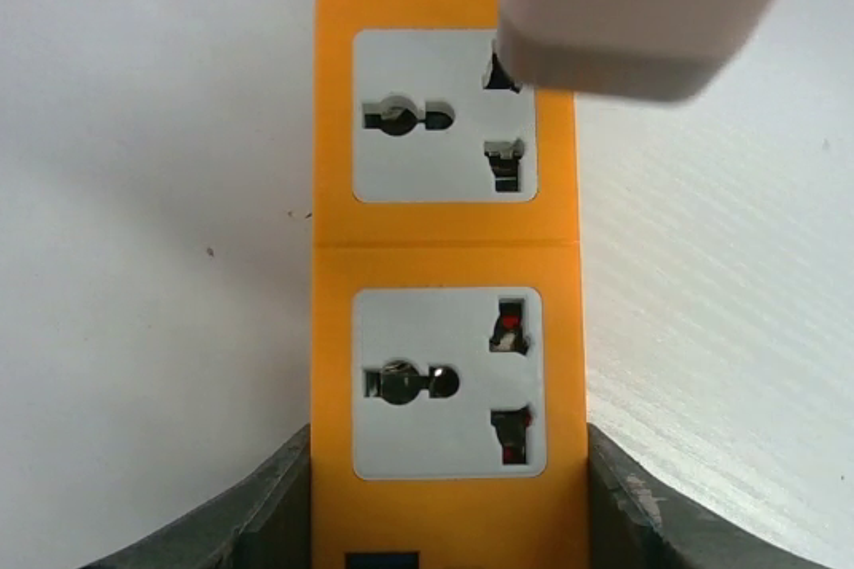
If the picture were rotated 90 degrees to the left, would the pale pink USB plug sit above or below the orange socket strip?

above

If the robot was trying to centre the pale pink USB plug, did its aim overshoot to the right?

no

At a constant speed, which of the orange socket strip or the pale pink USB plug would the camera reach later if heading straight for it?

the orange socket strip

